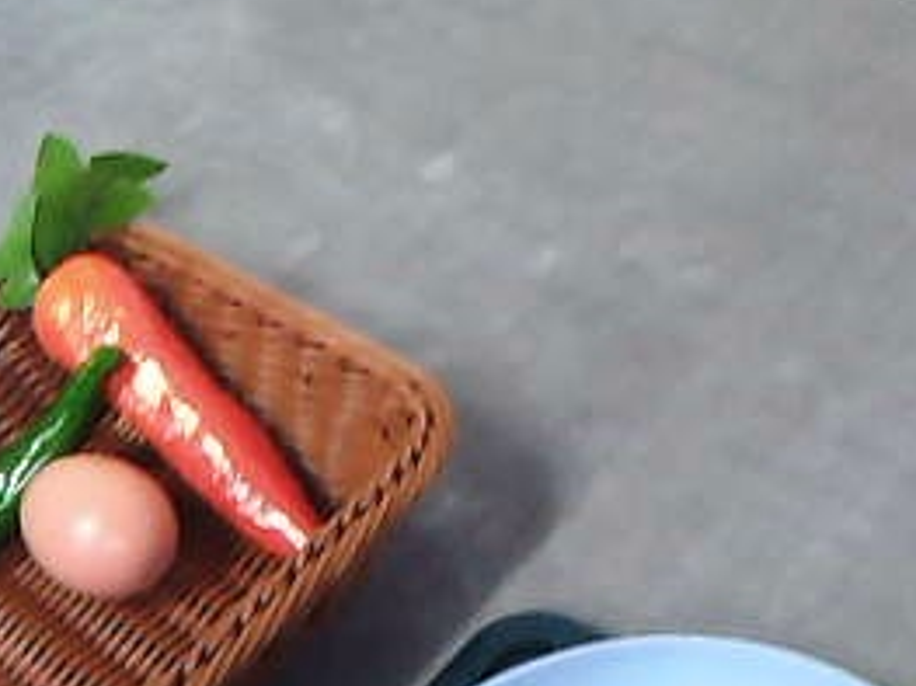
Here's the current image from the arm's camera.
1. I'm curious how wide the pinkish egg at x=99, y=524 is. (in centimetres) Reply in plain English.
Probably around 4.8 cm.
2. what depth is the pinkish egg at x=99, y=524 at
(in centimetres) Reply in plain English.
Around 49.5 cm.
